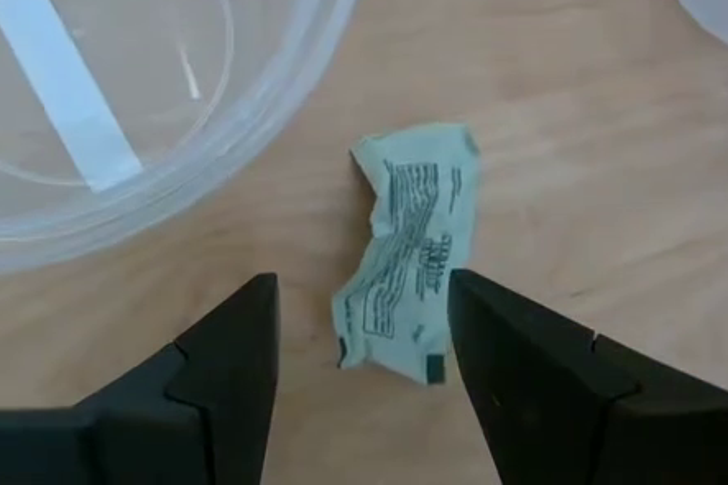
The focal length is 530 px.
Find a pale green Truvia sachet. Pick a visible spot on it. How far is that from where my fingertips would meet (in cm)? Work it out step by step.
Where the fingertips would meet: at (361, 287), depth: about 11.0 cm
Pale green Truvia sachet: at (418, 163), depth: about 12.0 cm
Forward = object depth - fingertip depth = 12.0 - 11.0 = 1.0 cm
Right of the fingertips: about 1.4 cm
Down from the fingertips: about -2.6 cm
Distance = sqrt(forward^2 + right^2 + down^2) = sqrt(1.0^2 + 1.4^2 + (-2.6)^2) = 3.1 cm
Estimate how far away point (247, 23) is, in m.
0.125
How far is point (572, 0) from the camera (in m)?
0.139
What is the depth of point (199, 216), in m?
0.117
